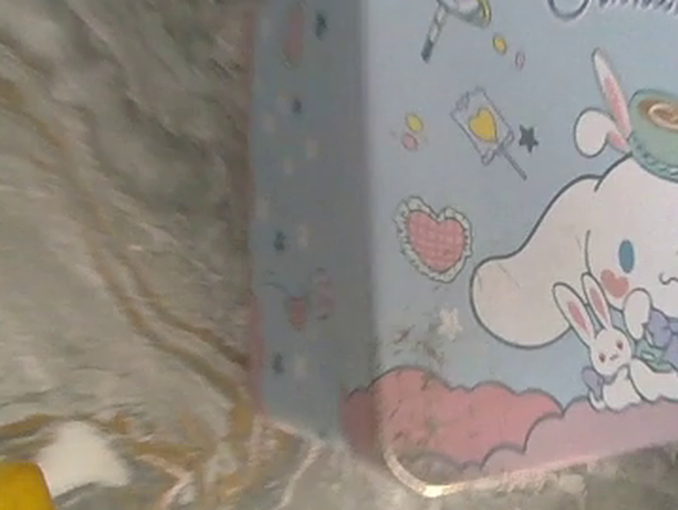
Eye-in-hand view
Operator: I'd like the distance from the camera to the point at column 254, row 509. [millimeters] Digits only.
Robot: 206
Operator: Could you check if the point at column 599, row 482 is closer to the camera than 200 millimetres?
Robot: Nope
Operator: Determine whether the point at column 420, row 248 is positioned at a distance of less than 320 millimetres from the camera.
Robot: Yep
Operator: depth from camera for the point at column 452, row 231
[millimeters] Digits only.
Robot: 152
